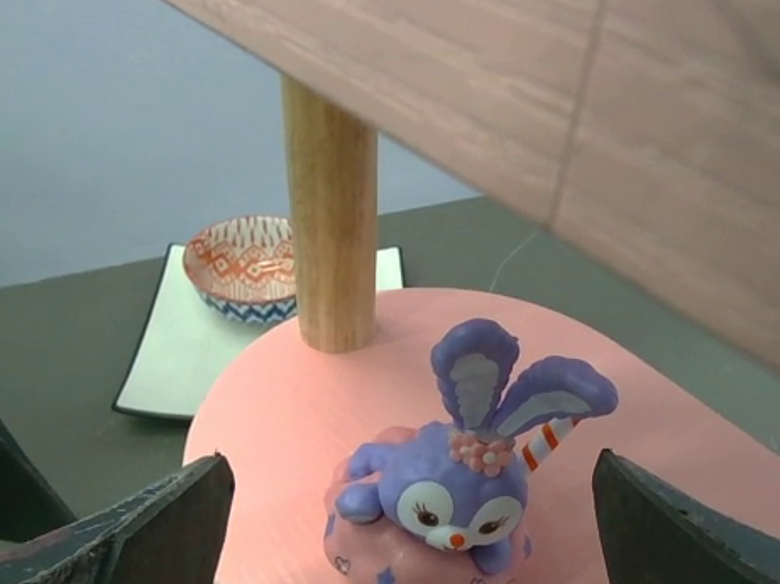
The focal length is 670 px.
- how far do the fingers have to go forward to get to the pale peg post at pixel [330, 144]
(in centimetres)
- Approx. 10.2 centimetres.
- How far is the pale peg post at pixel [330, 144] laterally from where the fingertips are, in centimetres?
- Left 2.6 centimetres.
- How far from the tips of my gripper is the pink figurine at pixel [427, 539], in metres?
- Approx. 0.018 metres.
